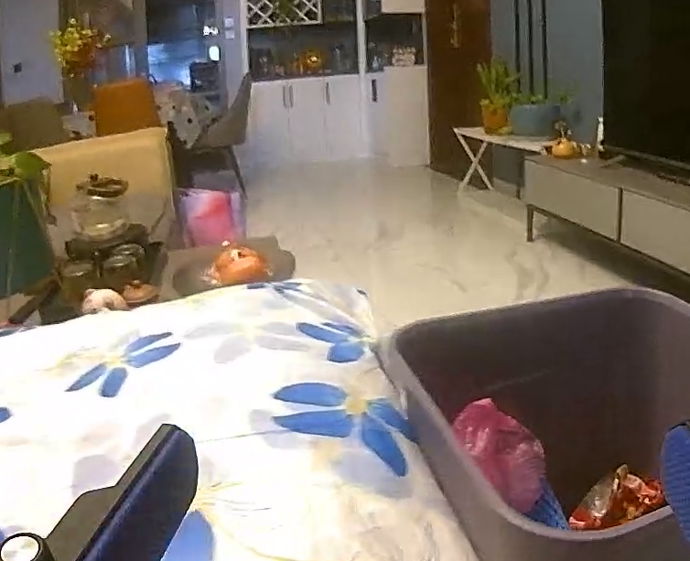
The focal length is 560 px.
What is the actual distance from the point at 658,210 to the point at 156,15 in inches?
174.92

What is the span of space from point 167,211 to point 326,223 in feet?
3.946

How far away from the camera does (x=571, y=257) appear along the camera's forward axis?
2139 millimetres

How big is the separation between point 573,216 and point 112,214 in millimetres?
1622

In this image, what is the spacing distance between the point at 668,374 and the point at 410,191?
3.212m

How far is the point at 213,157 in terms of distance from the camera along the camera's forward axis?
3873 millimetres

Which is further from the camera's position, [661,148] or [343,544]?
[661,148]

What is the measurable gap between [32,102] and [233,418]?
9.832 feet

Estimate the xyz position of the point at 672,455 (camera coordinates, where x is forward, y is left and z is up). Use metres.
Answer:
(0.094, -0.063, -0.035)

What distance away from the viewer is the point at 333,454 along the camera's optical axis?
0.293 meters

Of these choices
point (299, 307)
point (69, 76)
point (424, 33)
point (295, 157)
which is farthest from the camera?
point (295, 157)

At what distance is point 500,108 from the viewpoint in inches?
103.03

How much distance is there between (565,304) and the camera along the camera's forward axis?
0.398 m

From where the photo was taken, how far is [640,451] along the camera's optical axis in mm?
410

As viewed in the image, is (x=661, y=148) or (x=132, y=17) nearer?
(x=661, y=148)

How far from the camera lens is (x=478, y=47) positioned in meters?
3.443

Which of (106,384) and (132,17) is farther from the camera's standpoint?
(132,17)

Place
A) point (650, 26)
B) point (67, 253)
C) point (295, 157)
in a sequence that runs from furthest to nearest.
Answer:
point (295, 157), point (650, 26), point (67, 253)

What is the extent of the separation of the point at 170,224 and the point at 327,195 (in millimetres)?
1827

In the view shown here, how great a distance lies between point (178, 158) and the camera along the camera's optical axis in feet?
10.675

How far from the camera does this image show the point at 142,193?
81.38 inches

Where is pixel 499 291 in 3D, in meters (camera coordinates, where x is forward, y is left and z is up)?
(1.902, -0.529, -0.038)

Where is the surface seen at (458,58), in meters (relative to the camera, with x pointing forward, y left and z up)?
(3.783, -0.784, 1.599)
